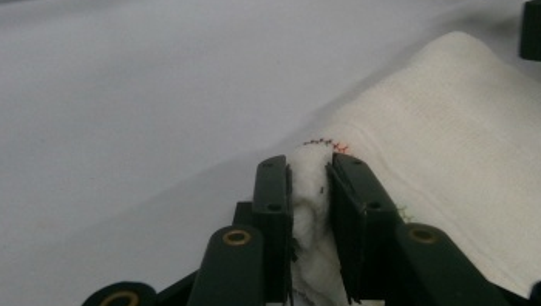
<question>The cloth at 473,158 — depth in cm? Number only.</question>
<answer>11.5</answer>
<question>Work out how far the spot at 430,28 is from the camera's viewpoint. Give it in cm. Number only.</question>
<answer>18.6</answer>
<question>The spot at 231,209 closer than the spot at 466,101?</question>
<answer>yes</answer>
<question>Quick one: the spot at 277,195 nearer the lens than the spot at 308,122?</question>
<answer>yes</answer>
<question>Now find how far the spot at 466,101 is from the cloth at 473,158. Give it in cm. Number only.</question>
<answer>3.1</answer>
